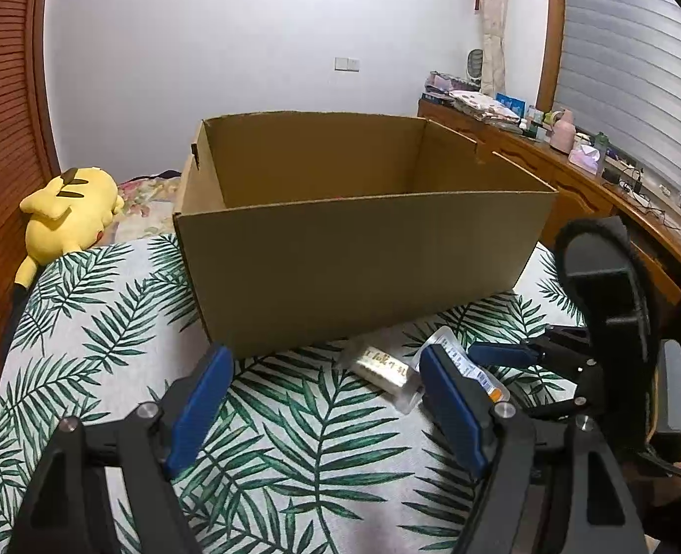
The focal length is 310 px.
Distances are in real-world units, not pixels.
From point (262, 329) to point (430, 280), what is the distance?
128 mm

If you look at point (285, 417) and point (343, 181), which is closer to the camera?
point (285, 417)

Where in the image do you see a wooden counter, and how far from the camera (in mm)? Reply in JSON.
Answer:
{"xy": [577, 186], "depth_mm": 1005}

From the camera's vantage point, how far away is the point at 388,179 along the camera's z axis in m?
0.422

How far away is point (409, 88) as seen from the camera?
184.6cm

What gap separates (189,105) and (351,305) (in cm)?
182.3

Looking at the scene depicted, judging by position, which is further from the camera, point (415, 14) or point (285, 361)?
point (415, 14)

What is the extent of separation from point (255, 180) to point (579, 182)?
1365 millimetres

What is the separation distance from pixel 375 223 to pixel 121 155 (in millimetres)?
1993

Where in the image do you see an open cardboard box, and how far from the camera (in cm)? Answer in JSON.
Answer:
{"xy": [360, 280], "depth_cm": 19.5}

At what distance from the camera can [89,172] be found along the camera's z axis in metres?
0.682

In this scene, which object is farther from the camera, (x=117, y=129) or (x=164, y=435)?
(x=117, y=129)

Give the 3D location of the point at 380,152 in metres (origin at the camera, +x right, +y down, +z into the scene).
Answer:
(0.056, -0.169, 0.391)

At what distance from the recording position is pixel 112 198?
74.6 centimetres

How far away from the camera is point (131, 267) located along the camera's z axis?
0.882 ft

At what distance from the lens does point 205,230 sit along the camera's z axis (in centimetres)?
13.2

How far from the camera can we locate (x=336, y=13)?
133.8cm

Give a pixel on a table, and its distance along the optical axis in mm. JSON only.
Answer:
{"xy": [98, 384], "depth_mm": 166}

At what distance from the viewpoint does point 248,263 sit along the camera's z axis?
0.508 feet

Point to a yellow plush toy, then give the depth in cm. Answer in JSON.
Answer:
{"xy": [68, 216], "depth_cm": 54.4}

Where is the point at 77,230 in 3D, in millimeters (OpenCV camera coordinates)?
(-680, -115, 563)
